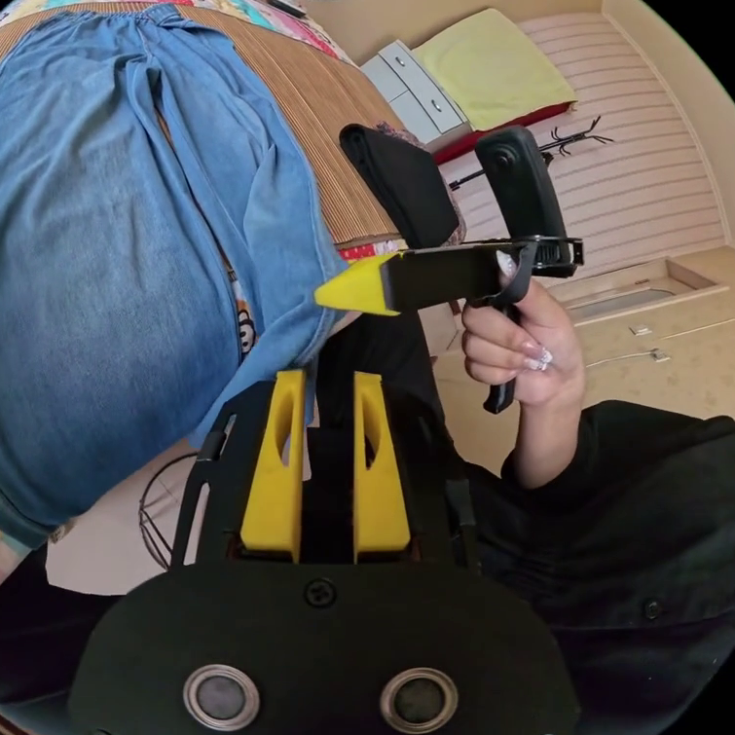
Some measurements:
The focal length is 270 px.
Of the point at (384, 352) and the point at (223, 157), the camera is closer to the point at (223, 157).
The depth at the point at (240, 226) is 11.6 inches.
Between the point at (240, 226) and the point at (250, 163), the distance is 5.2 inches.
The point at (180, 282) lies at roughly 9.1 inches from the camera.
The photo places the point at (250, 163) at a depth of 12.5 inches.
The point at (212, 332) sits 10.5 inches from the camera.
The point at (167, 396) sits 9.4 inches from the camera.
